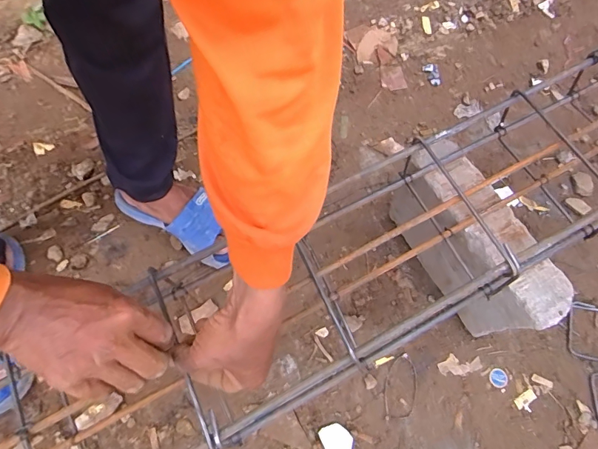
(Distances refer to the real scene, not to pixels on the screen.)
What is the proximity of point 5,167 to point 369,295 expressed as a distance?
727 mm

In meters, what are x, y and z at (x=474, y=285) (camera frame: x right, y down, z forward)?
(0.177, 0.062, 0.403)

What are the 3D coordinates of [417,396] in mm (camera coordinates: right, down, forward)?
(179, 258, 605)

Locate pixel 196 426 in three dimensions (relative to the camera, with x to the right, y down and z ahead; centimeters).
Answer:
(-14.7, 29.4, 61.6)

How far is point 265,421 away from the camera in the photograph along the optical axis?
17.25 inches

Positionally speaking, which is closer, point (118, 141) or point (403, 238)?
point (118, 141)

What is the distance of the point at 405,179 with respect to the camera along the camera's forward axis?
1.798ft

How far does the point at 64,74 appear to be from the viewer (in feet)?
3.113

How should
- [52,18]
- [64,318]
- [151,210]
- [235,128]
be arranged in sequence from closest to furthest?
[235,128] → [64,318] → [52,18] → [151,210]

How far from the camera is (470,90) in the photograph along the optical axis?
86.9 cm

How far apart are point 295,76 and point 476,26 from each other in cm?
93.5

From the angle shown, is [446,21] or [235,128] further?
[446,21]

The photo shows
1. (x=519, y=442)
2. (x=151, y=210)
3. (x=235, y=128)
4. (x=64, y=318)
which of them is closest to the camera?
(x=235, y=128)

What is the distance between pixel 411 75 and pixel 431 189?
1.509 ft

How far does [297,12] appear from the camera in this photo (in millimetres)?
207

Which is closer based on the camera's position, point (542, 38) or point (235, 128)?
point (235, 128)

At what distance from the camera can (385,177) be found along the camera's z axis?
0.781 m

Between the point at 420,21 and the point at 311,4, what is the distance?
90.6cm

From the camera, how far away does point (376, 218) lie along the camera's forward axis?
2.451ft

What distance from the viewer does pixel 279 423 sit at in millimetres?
603

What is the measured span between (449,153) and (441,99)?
35.3cm

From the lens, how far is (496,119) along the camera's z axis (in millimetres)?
811

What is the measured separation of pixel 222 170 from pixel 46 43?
0.934 m
